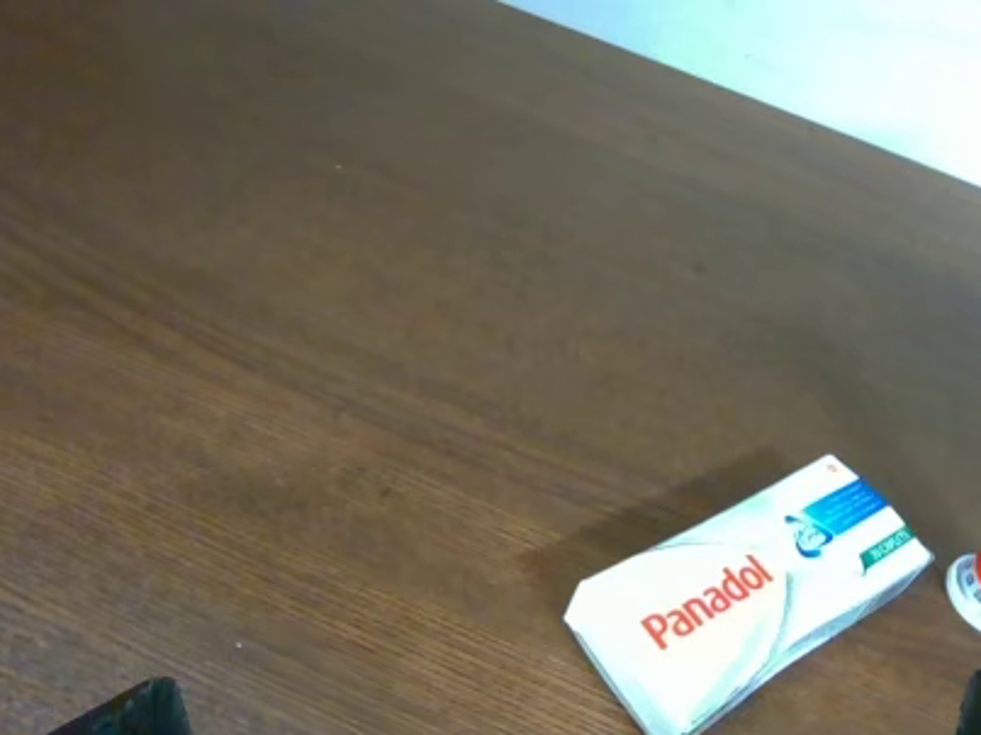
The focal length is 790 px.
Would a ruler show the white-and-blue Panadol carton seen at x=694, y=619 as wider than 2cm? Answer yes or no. Yes.
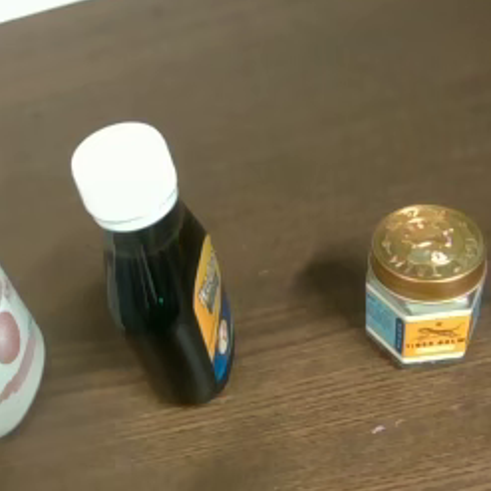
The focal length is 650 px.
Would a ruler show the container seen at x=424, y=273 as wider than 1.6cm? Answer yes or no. Yes.
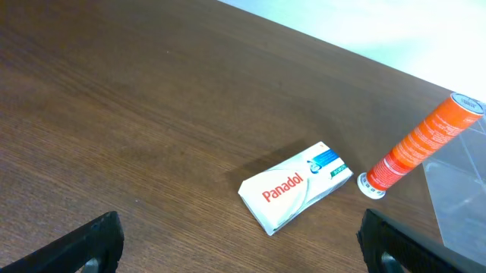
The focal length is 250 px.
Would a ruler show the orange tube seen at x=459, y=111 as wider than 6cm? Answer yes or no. No.
